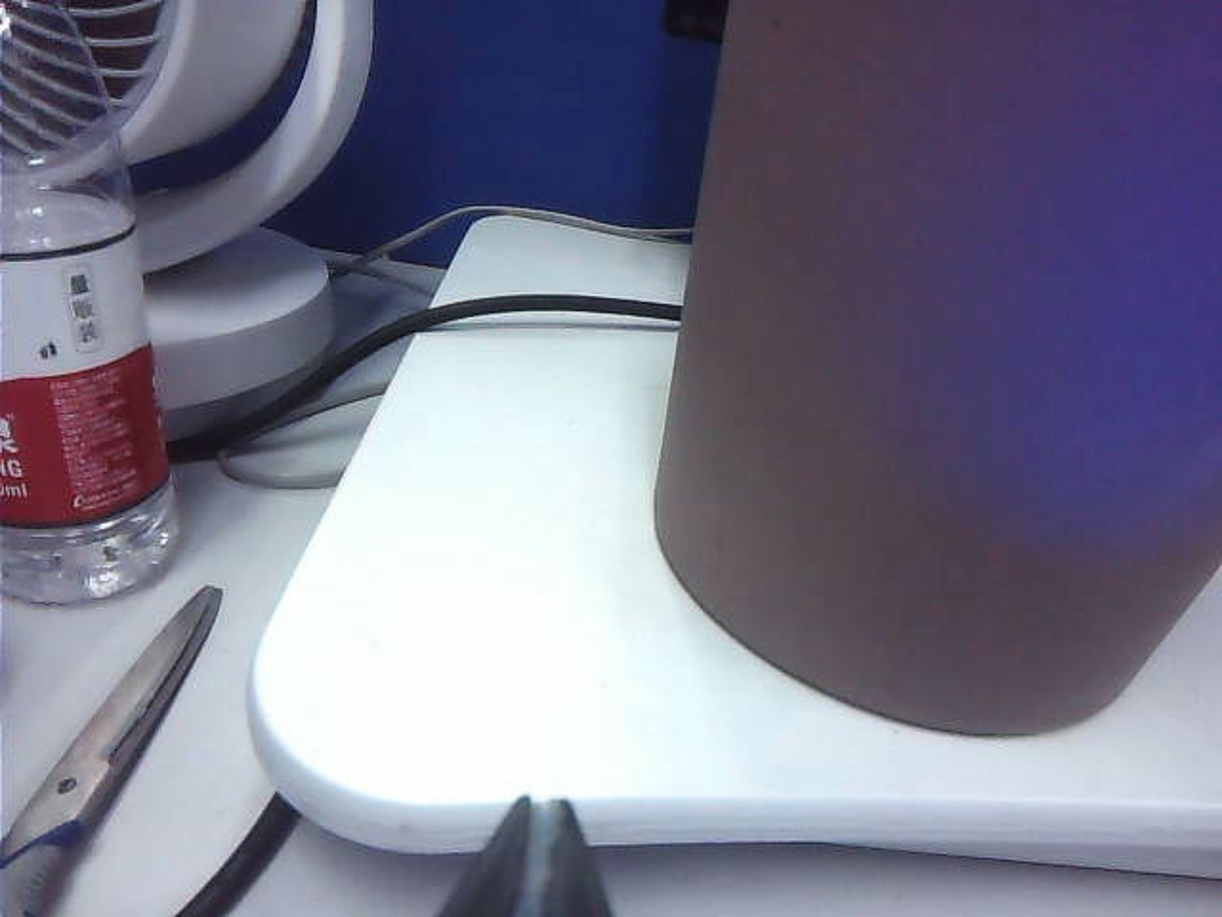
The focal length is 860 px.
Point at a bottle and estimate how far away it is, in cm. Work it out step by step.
Pixel: (86, 491)
Opposite edges: (88, 54), (88, 598)
Span in pixels = 598 − 54 = 544 px
Real span ≈ 18.0 cm
Distance from the camera = focal length × real span / span in pixels = 860 × 18.0 / 544 = 28.5 cm
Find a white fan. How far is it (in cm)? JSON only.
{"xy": [239, 304], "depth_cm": 38.6}
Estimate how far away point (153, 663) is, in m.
0.285
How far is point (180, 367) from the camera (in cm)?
35.8
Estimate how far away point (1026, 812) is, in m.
0.227
